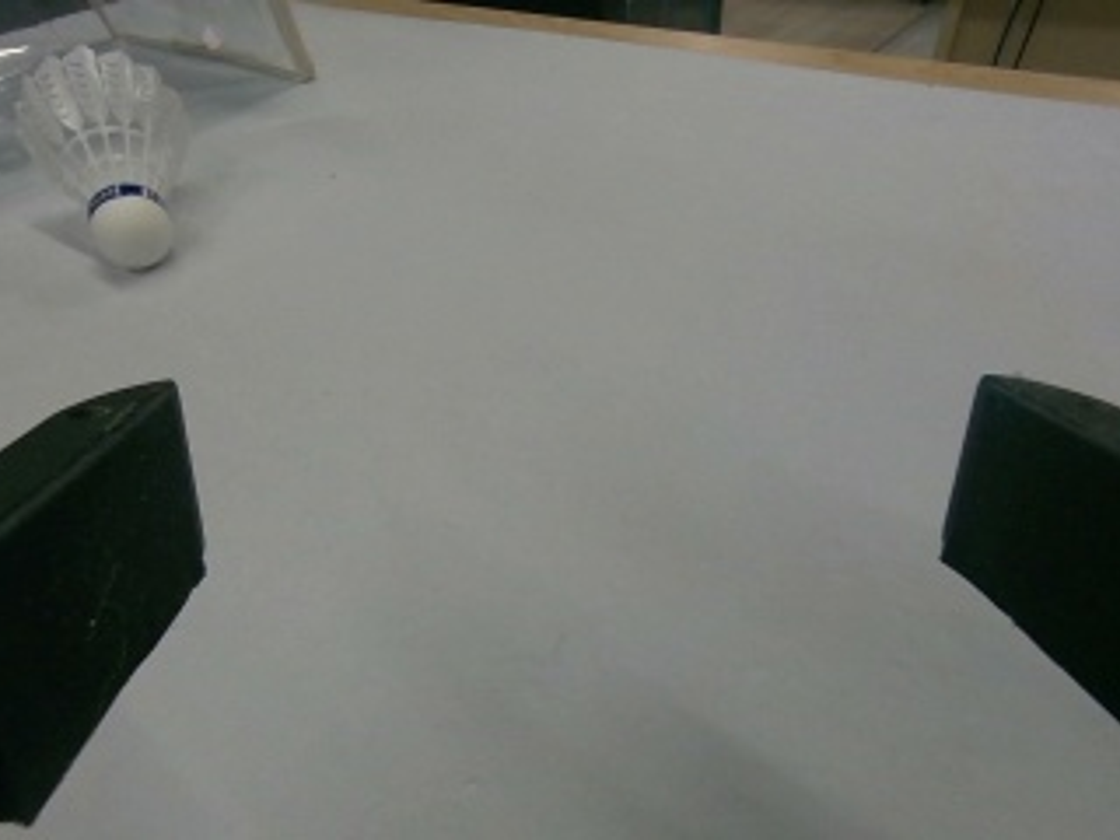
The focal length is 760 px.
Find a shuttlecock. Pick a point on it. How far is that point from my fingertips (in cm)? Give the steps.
Where the fingertips would meet: pixel (577, 463), depth ≈ 11.2 cm
Shuttlecock: pixel (110, 138), depth ≈ 27.5 cm
Ahead = object depth − fingertip depth = 27.5 − 11.2 = 16.3 cm
Right of the fingertips ≈ -15.6 cm
Down from the fingertips ≈ -10.9 cm
Total distance = √(ahead² + right² + down²) = √(16.3² + (-15.6)² + (-10.9)²) = 25.1 cm
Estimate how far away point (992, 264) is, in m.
0.232
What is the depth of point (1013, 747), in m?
0.125
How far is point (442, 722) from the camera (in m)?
0.137
